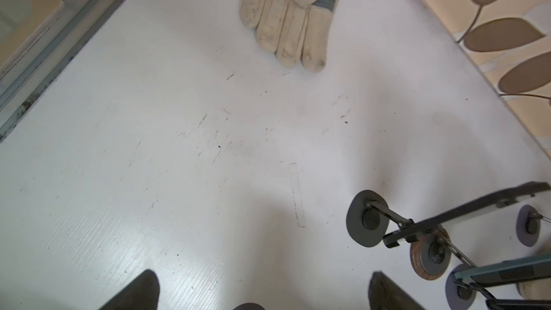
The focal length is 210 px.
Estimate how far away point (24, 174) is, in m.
0.22
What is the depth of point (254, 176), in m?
0.29
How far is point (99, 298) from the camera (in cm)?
23.9
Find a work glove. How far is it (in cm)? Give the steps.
Position in the image: (289, 3)
Endpoints: (241, 4), (330, 23)
Size in the image = sqrt((330 - 241)^2 + (23 - 4)^2) = 91 px
Real size ≈ 13.4 cm
Distance = focal length * real size / size in the image = 210 * 13.4 / 91 = 30.9 cm
